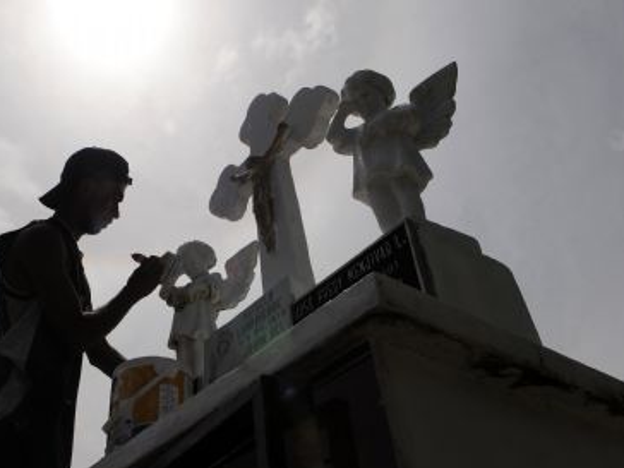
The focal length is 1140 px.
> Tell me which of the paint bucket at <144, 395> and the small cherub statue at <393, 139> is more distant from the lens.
The small cherub statue
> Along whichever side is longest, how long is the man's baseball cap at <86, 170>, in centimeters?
23.4 cm
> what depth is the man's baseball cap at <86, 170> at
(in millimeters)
2924 mm
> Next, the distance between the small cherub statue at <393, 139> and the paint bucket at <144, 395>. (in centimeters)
160.3 cm
